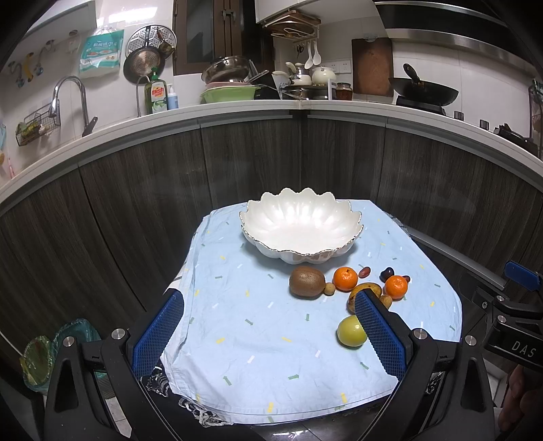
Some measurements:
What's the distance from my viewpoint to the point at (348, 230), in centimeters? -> 47.2 centimeters
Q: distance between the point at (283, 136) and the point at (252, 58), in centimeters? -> 88.0 centimeters
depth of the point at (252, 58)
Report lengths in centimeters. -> 107.3 centimeters
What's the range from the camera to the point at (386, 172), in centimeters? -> 59.2 centimeters
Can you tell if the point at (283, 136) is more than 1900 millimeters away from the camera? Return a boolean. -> False
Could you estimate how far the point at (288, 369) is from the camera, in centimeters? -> 23.6 centimeters
